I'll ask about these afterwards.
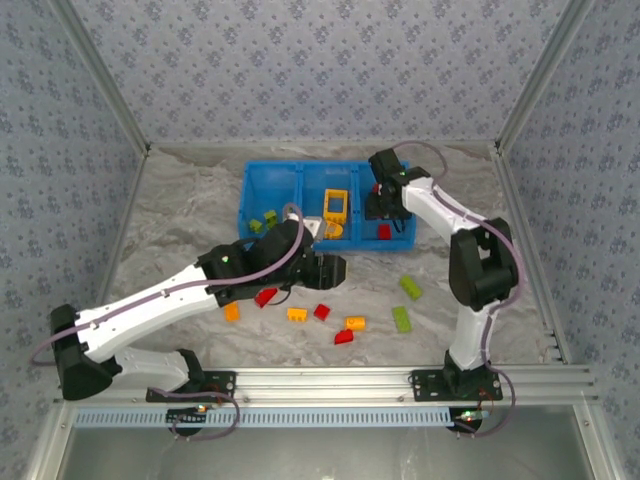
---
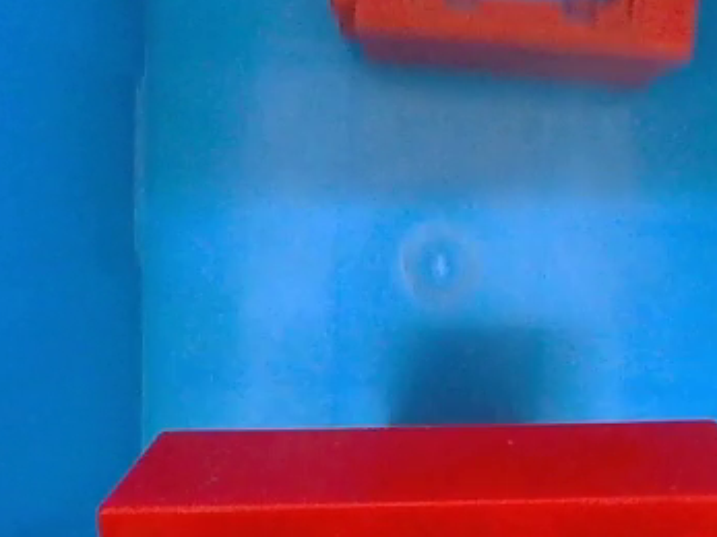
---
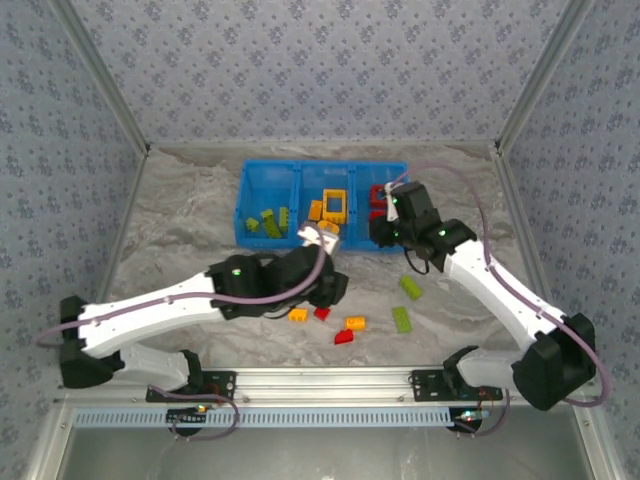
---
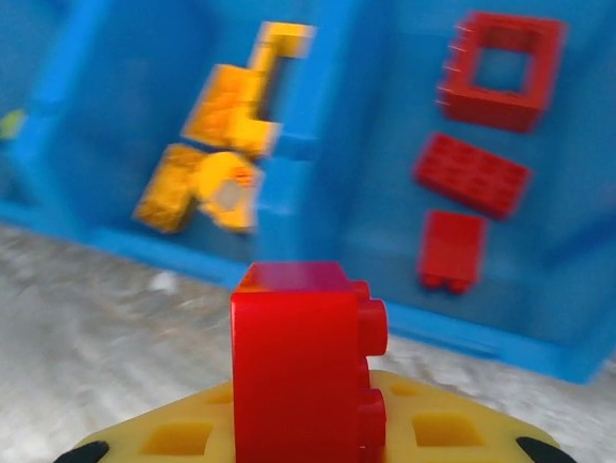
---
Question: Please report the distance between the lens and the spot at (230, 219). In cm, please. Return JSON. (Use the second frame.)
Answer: {"estimate_cm": 17.1}

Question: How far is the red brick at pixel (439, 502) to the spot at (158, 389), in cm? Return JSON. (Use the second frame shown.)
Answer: {"estimate_cm": 11.7}

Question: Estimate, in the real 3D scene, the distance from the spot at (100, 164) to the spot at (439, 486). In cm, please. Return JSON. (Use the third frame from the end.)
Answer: {"estimate_cm": 11.3}

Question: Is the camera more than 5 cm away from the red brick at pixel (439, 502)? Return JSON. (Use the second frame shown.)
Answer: {"estimate": true}

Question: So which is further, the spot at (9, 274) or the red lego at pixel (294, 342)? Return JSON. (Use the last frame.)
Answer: {"estimate": "spot at (9, 274)"}

